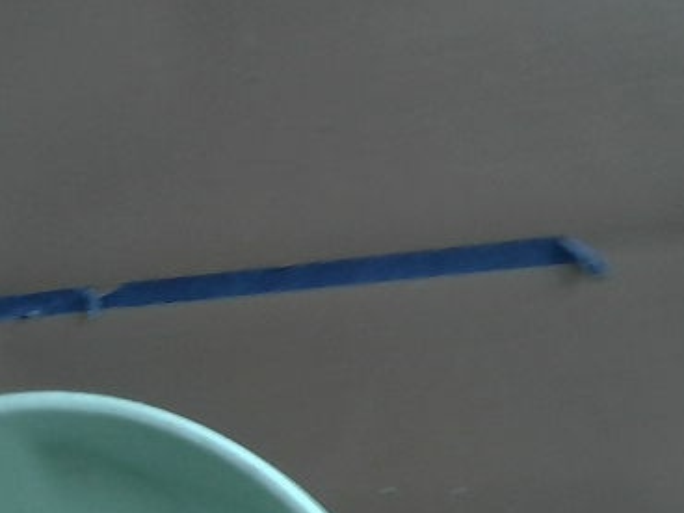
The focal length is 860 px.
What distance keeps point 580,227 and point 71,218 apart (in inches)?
7.58

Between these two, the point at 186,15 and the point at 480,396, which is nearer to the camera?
the point at 480,396

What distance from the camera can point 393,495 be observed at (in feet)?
0.993

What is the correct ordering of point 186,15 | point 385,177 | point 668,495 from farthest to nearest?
1. point 186,15
2. point 385,177
3. point 668,495

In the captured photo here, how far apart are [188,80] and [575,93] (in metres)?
0.142

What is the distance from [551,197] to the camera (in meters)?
0.294

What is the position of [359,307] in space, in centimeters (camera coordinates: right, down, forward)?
(0.6, 1.8, 30.9)

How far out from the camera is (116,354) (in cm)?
33.1

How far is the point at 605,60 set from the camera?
0.291m

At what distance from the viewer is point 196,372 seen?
323mm

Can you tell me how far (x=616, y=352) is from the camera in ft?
0.938

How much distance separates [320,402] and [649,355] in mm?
115

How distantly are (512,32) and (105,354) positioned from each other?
7.56 inches

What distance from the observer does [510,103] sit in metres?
0.299

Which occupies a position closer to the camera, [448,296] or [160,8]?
[448,296]

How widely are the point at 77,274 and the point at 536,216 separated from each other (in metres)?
0.176

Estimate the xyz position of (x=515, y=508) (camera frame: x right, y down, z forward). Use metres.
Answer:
(0.060, 0.087, 0.292)

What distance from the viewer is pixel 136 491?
0.188 meters

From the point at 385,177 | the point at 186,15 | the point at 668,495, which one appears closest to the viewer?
the point at 668,495

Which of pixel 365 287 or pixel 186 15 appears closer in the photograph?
pixel 365 287

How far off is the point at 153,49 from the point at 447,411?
17.5 centimetres

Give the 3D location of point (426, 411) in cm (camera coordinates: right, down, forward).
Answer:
(3.0, 5.5, 30.1)

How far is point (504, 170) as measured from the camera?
0.298m
